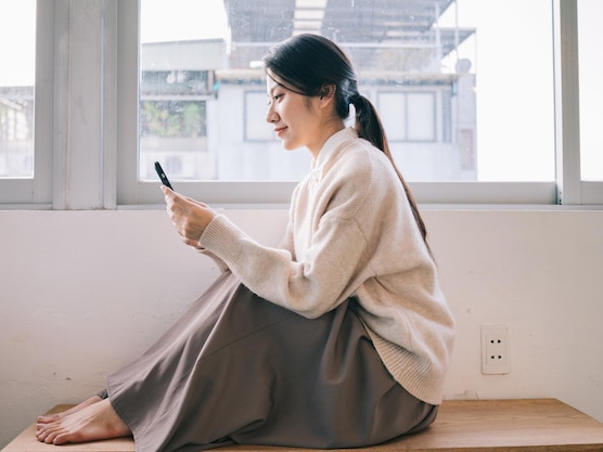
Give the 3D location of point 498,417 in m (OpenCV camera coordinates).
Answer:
(0.42, 0.41, 1.24)

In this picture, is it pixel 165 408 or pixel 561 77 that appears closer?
pixel 165 408

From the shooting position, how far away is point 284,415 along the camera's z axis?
1019 mm

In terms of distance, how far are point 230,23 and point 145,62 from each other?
250 mm

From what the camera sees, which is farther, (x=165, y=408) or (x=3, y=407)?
(x=3, y=407)

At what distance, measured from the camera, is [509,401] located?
1.39 metres

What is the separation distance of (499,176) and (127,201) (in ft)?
3.33

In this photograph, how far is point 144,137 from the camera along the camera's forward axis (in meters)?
1.51

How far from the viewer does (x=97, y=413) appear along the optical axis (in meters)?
1.05

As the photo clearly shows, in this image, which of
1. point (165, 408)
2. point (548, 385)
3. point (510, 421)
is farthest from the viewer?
point (548, 385)

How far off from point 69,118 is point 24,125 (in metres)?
0.17

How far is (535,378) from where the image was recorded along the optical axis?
1440 mm

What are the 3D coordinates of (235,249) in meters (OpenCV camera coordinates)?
(-0.12, 0.04, 1.05)

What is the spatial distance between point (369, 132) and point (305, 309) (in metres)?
0.43

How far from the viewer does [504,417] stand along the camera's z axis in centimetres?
124

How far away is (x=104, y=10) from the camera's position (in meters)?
1.42

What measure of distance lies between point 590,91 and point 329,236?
40.4 inches

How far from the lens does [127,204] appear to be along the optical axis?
1.49m

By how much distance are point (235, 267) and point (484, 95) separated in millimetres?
933

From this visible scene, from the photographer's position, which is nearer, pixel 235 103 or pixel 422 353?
pixel 422 353

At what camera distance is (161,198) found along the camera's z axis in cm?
149

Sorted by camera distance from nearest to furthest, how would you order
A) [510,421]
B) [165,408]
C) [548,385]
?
[165,408]
[510,421]
[548,385]

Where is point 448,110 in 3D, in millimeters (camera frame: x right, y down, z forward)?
(405, -320, 1581)
